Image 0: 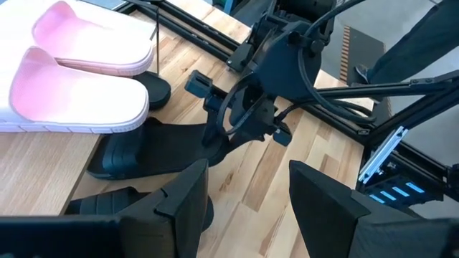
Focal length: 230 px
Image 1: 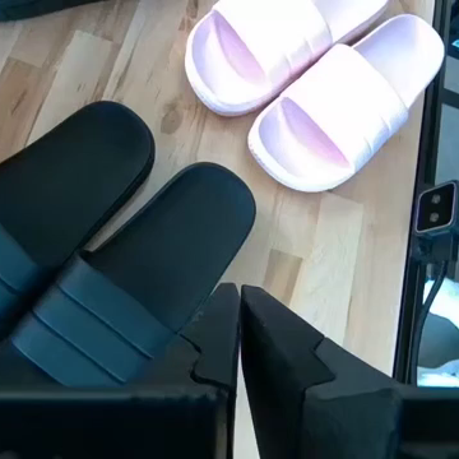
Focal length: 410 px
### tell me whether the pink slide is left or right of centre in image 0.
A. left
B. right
A

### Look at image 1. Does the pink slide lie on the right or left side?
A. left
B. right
B

